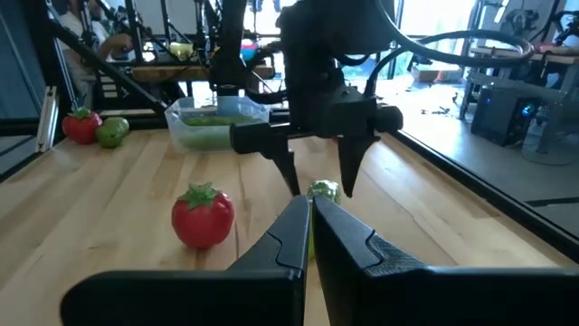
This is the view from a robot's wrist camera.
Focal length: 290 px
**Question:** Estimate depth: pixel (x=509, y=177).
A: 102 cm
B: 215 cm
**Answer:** B

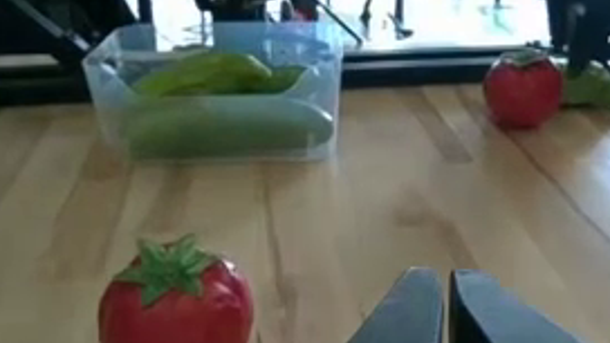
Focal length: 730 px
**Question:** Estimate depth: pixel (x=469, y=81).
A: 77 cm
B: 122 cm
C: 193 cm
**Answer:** A

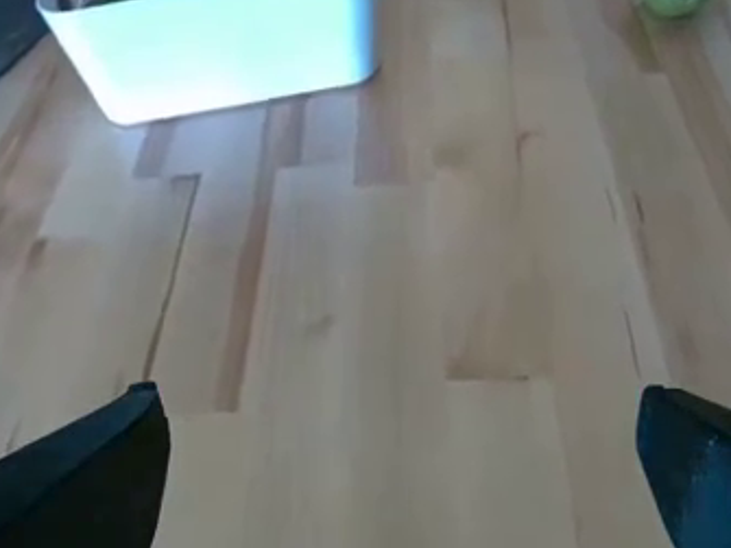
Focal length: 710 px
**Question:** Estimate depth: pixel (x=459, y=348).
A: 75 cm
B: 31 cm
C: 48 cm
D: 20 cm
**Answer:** B

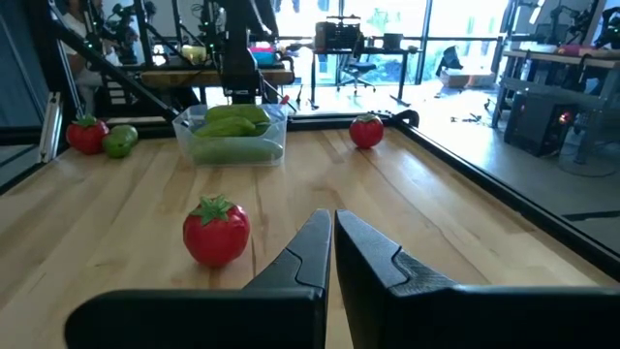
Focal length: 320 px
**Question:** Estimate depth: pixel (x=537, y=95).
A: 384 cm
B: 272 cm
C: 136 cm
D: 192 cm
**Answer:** B

